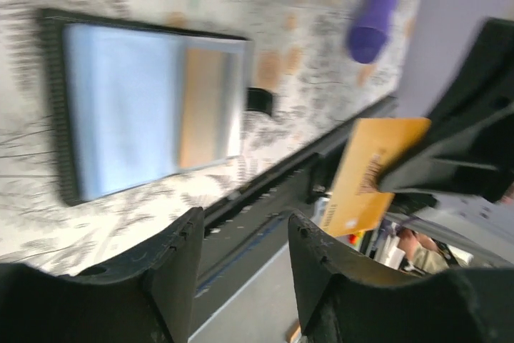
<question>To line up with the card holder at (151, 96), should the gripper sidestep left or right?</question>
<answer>Left.</answer>
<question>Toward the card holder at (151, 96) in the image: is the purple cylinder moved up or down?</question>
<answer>Down.</answer>
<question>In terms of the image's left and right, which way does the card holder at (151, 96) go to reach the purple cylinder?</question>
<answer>Right.</answer>
